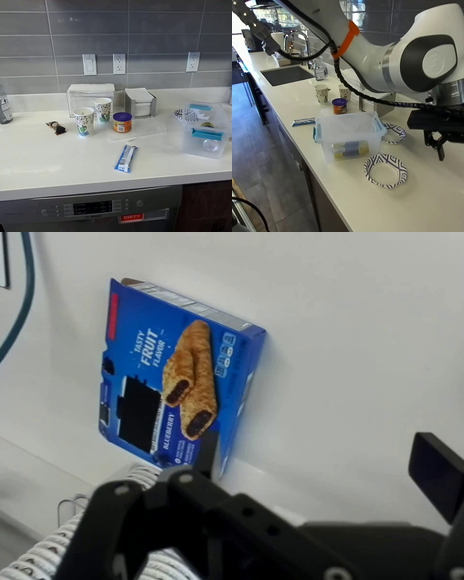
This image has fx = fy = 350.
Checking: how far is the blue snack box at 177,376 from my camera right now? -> 34.5 cm.
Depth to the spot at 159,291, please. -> 35.9 cm.
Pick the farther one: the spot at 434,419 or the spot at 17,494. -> The spot at 17,494.
